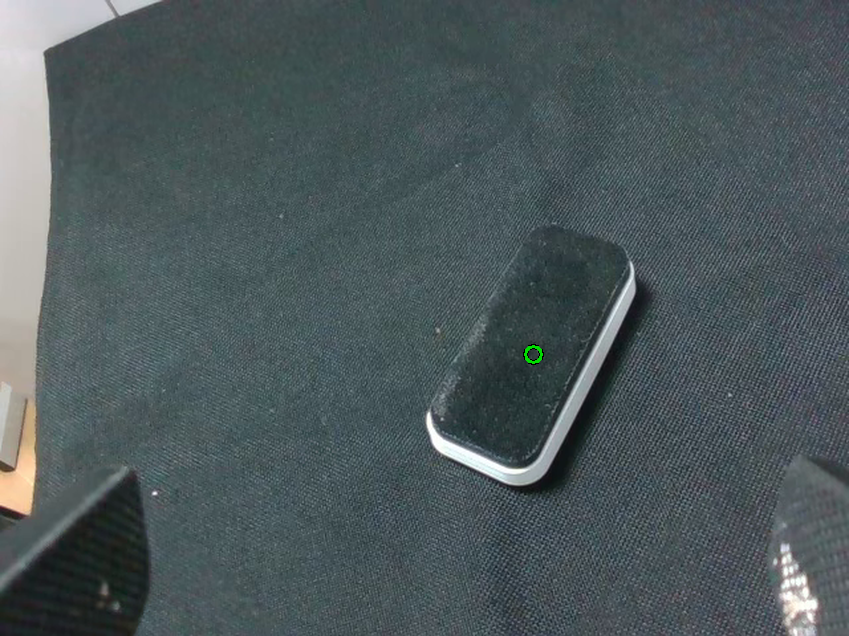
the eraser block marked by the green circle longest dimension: 0.125 m
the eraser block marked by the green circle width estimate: 0.058 m
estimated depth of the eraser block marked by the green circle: 0.291 m
